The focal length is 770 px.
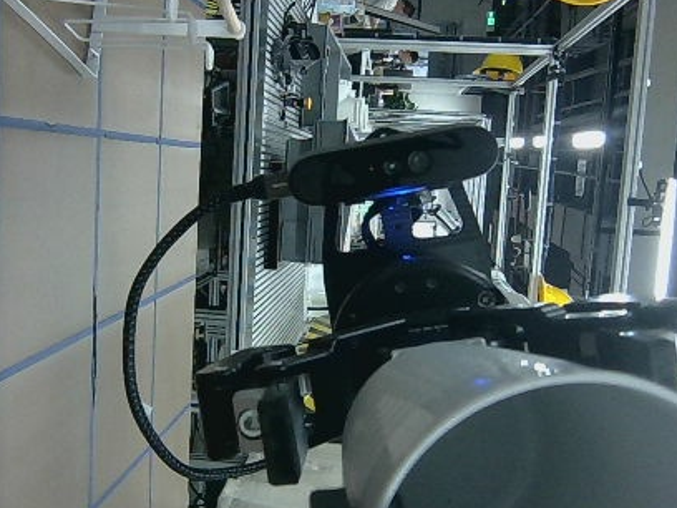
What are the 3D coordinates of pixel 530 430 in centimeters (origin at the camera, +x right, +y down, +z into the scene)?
(5.3, 4.9, 21.6)

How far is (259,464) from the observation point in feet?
0.802

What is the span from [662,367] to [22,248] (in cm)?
66.1

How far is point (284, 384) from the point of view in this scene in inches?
9.00

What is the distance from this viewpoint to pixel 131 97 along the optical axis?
1.005 meters

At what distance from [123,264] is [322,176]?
78.0 cm

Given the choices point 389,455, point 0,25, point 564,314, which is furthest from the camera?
point 0,25

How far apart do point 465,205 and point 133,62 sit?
79.7cm

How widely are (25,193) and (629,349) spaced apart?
0.654 m

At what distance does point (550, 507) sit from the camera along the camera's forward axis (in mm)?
210

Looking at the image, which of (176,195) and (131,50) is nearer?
(131,50)

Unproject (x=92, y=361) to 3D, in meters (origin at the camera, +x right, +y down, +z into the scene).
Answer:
(-0.305, 0.133, 0.937)

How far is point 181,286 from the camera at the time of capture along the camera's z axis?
129.5 cm

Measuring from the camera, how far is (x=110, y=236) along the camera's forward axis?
0.966 meters

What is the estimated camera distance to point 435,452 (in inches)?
8.44

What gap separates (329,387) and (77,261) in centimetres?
69.9

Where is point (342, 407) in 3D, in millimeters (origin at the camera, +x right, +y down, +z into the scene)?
(1, 48, 241)

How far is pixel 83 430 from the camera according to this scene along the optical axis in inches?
36.30

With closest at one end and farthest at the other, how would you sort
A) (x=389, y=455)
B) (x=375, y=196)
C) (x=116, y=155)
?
(x=389, y=455)
(x=375, y=196)
(x=116, y=155)

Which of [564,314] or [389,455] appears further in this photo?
[564,314]

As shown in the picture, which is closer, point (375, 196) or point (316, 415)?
point (316, 415)

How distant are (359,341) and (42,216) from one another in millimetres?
619

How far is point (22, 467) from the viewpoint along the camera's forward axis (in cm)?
76.8
